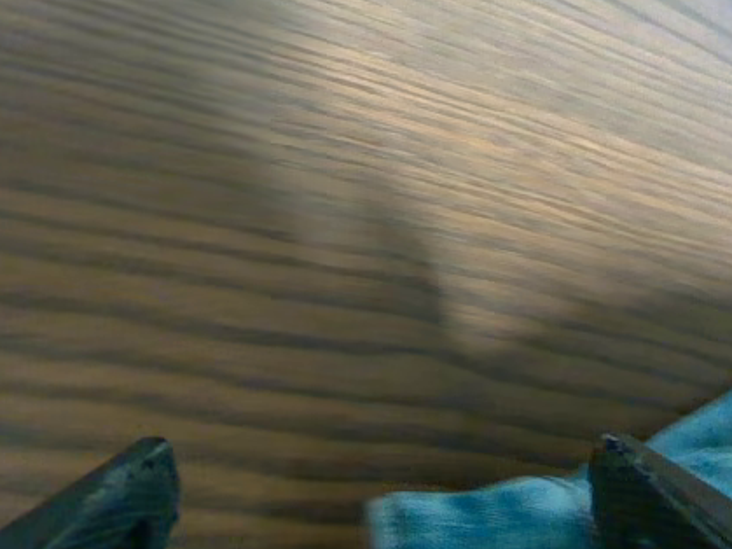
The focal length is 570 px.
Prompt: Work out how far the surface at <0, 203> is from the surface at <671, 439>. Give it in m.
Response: About 0.196 m apart.

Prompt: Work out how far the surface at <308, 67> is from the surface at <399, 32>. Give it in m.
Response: About 0.035 m apart.

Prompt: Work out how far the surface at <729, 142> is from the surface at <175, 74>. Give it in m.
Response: About 0.212 m apart.

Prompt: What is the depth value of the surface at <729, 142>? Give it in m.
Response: That's 0.224 m.

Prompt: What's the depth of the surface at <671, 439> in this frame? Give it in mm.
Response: Somewhere near 175 mm.

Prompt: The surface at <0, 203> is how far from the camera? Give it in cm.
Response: Roughly 12.9 cm.

